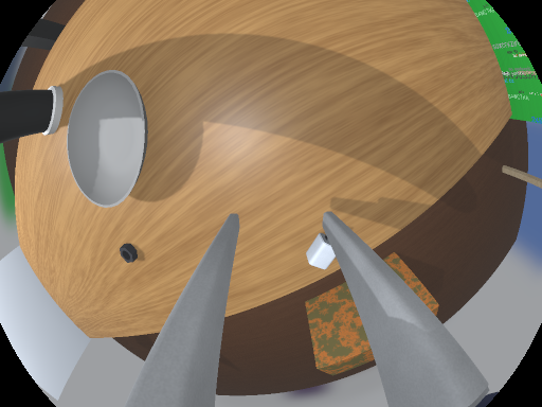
Input: How much distance separates the camera from point (312, 306) (metres)? A rough figure will do.
Output: 1.24
Input: How far is point (441, 264) beyond the plug @ (321, 252) as seen from the camera (metres)? A rough figure will do.
Output: 1.11
Input: Depth reading at the bowl @ (107, 138) (metres)? A rough figure will do.
Output: 0.16
Input: Is the separation between point (451, 118) and the camera under 0.09 m?
Output: No
Input: Could you estimate how far point (277, 213) is from the camera (metres)? A rough figure will do.
Output: 0.19
Input: State how much farther from the camera point (321, 323) is than point (159, 67). I need it in metres. A rough figure will do.
Output: 0.93
